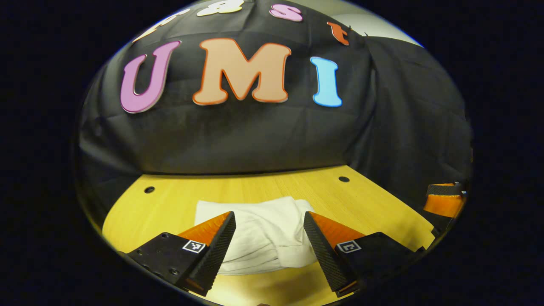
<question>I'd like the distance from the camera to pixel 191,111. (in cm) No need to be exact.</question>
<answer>around 38 centimetres</answer>
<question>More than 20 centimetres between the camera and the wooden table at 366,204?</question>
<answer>yes</answer>
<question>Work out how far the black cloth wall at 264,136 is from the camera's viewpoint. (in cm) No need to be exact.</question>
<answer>around 50 centimetres</answer>
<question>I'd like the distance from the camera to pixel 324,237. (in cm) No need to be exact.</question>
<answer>around 8 centimetres</answer>
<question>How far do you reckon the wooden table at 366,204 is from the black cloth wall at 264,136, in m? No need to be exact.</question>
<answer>around 0.49 metres</answer>
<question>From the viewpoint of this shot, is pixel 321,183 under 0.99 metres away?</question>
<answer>yes</answer>
